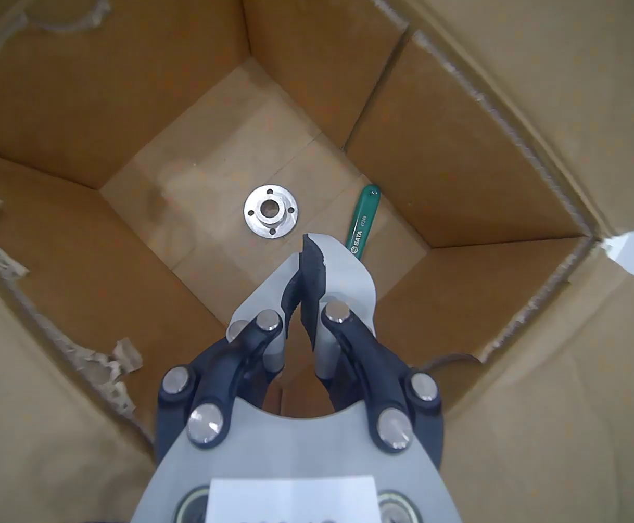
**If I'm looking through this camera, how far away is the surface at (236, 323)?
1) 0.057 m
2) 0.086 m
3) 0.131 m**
2)

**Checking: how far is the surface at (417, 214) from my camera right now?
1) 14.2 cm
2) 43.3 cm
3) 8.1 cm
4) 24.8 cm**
4)

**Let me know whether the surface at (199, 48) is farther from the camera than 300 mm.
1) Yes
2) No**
2)

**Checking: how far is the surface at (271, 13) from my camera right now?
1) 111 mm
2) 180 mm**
2)

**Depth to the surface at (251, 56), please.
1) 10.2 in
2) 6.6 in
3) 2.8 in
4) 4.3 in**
1)

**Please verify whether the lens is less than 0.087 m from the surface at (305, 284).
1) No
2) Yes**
1)

